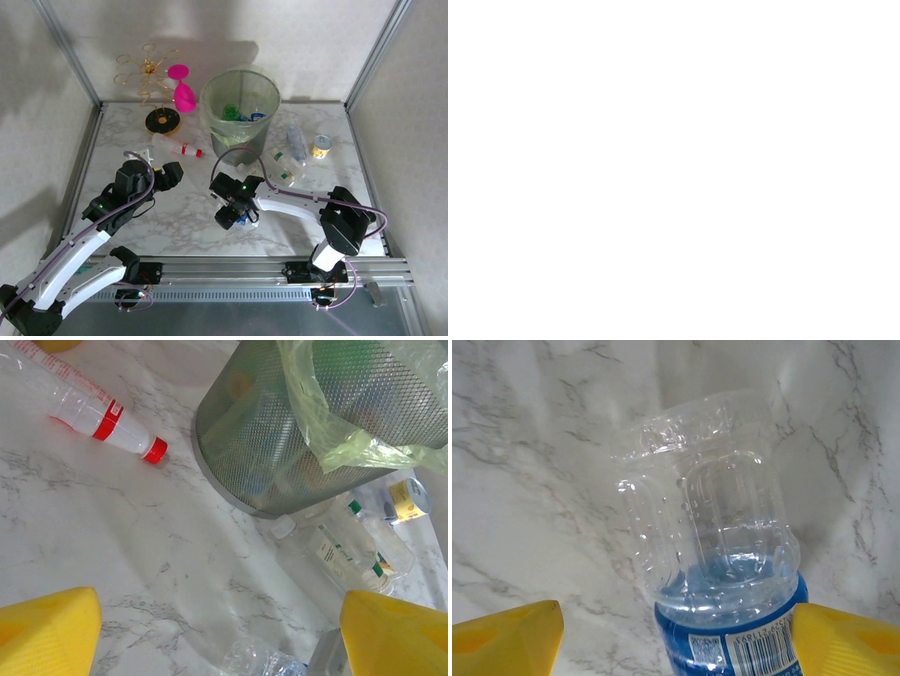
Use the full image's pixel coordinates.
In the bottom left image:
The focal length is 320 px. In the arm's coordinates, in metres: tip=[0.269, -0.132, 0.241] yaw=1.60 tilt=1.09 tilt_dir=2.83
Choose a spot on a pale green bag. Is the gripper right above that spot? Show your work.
Pale green bag: pixel (364, 435)
Where the gripper would land: (77, 642)
Offset right in the image ≈ 0.151 m
Offset up in the image ≈ 0.151 m
Image right, in the arm's axes = (cos(yaw), sin(yaw)) = (cos(1.60), sin(1.60)) = (-0.029, 1.000)
Image up, in the arm's axes = (-sin(yaw), cos(yaw)) = (-1.000, -0.029)
Move = offset right × image right + offset up × image up = 0.151 × (-0.029, 1.000) + 0.151 × (-1.000, -0.029) = (-0.155, 0.147) m
Goal = tip + move = (0.269, -0.132) + (-0.155, 0.147) = (0.114, 0.015) m
Distance to move = √((-0.155)² + 0.147²) = 0.214 m
Lined up (within 0.02 m)? 0.214 ≥ 0.02, so no
